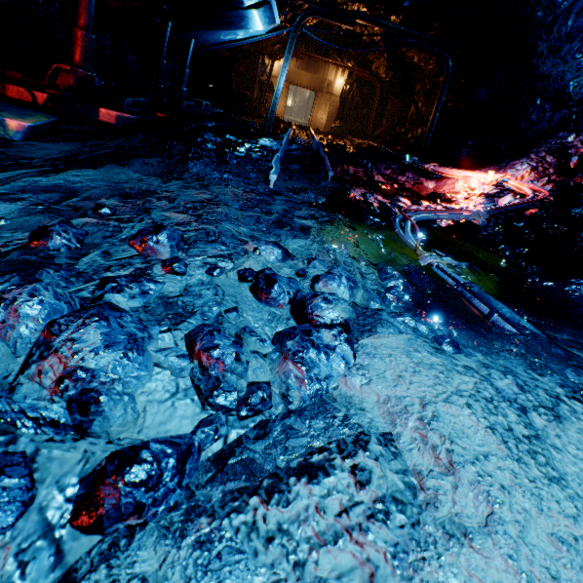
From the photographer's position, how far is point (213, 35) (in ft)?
26.0

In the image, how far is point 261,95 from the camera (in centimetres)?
1928

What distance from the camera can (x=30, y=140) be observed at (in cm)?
258

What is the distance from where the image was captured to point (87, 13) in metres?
4.11

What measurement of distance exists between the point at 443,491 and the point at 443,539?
13cm

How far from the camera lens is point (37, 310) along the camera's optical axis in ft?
3.14

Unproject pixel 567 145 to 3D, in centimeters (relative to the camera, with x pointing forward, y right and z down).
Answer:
(550, 502, -266)

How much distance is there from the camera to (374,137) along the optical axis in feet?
55.4

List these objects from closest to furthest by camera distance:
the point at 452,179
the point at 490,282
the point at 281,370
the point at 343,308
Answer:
the point at 281,370
the point at 343,308
the point at 490,282
the point at 452,179

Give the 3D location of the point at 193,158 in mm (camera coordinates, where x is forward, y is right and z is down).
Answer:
(3567, -1124, -1535)

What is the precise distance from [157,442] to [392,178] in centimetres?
700

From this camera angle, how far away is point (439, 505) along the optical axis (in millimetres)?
799

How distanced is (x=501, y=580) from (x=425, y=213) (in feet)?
12.8

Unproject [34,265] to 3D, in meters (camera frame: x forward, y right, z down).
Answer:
(1.23, -1.00, -0.10)

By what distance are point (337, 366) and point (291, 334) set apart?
227mm

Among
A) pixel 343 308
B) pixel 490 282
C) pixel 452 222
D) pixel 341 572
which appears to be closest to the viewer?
pixel 341 572

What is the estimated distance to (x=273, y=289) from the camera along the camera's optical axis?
1491mm

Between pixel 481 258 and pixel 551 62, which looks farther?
pixel 551 62

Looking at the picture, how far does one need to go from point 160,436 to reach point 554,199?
573 cm

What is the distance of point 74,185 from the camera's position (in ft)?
6.70

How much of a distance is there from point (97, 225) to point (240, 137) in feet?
20.7

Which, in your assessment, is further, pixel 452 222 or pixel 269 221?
pixel 452 222

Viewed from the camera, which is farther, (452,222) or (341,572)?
(452,222)
